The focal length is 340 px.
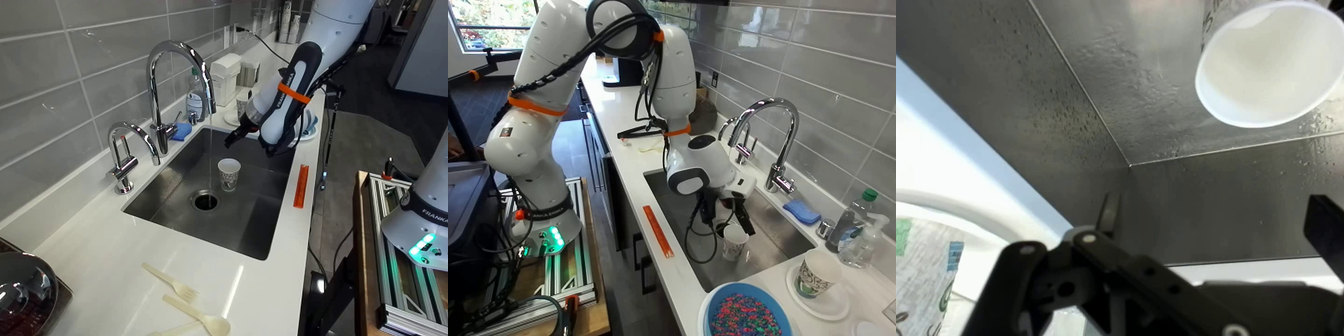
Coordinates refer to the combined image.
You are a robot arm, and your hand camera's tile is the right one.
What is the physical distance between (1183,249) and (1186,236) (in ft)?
0.053

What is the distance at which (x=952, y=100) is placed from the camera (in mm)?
204

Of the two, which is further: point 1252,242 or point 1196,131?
point 1196,131

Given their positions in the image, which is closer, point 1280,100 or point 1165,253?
point 1280,100

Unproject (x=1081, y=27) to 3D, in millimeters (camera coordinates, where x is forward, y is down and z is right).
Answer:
(309, -125, -34)

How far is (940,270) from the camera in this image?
0.791 ft

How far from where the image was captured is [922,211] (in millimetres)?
234

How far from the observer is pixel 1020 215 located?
0.819 ft

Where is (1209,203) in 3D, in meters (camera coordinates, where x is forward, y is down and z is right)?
(0.381, 0.040, 0.101)

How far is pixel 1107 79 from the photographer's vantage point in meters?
0.350

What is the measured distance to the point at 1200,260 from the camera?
34.0cm

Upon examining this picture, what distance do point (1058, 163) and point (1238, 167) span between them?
215 mm

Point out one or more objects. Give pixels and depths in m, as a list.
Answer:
- cup (1271, 68): 0.246 m

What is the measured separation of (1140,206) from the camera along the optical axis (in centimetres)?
40.7

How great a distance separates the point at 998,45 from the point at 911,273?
16.0 cm

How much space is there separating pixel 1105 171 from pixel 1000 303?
0.300m

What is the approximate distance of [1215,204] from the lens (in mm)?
377

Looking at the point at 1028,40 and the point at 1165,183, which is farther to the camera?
the point at 1165,183
